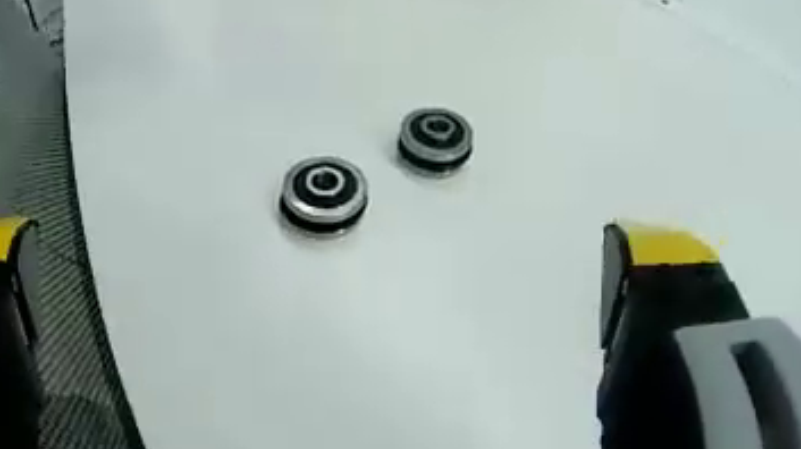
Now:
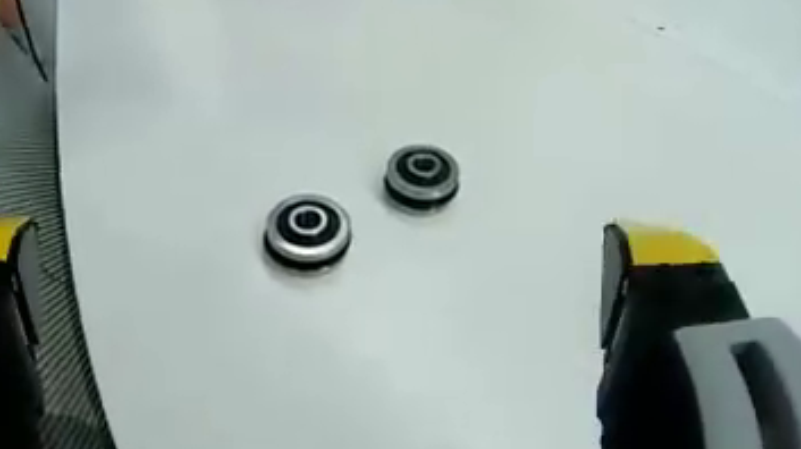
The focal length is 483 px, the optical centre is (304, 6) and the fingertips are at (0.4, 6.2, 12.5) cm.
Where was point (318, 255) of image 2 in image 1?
[334, 217]
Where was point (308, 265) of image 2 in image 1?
[324, 227]
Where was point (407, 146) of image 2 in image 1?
[420, 108]
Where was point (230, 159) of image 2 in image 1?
[242, 125]
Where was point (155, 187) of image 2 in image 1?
[167, 154]
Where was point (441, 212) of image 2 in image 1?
[455, 174]
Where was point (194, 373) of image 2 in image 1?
[211, 338]
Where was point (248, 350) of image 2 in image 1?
[266, 313]
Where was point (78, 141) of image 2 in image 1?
[87, 111]
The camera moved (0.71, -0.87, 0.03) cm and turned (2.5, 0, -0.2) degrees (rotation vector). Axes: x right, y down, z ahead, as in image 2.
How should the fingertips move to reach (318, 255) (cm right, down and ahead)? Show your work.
Match in image 1: (334, 217)
Lens distortion: large, but it mostly cancels out here
Without the rotation = (334, 217) rotated by (-2.5, 0, 0.2) degrees = (334, 243)
Shift in x = 334 − 318 = 16 px
Pixels from centre = 334 − 304 = 30 px
Depth = (focal length × move right − pixels from centre × move ahead) / shift = (483 × 0.71 − 30 × 0.03) / 16 = (342.93 − 0.9) / 16 = 342.03 / 16 = 21.4 cm
Right of the camera ≈ 0.7 cm
Down from the camera ≈ 12.2 cm
Offset = (right, down, depth) − fingertips = (0.7, 12.2, 21.4) − (0.4, 6.2, 12.5) = (0.3, 6.0, 8.9) cm
Between the fingers? no
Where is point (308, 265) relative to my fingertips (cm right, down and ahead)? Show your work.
Match in image 1: (324, 227)
Lens distortion: large, but it mostly cancels out here
Without the rotation = (324, 227) rotated by (-2.5, 0, 0.2) degrees = (324, 253)
Shift in x = 324 − 308 = 16 px
Pixels from centre = 324 − 304 = 20 px
Depth = (focal length × move right − pixels from centre × move ahead) / shift = (483 × 0.71 − 20 × 0.03) / 16 = (342.93 − 0.6) / 16 = 342.33 / 16 = 21.4 cm
Right of the camera ≈ 0.2 cm
Down from the camera ≈ 12.8 cm
Offset = (right, down, depth) − fingertips = (0.2, 12.8, 21.4) − (0.4, 6.2, 12.5) = (-0.2, 6.6, 8.9) cm
Between the fingers? no
